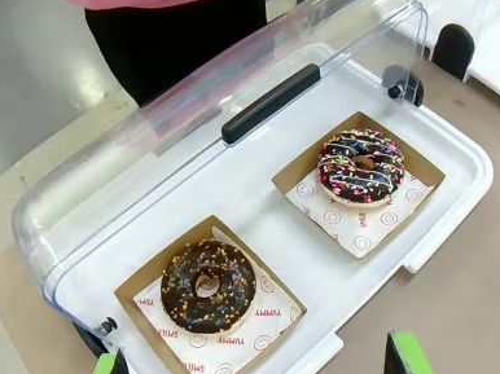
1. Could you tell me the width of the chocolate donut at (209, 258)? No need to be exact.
9 cm
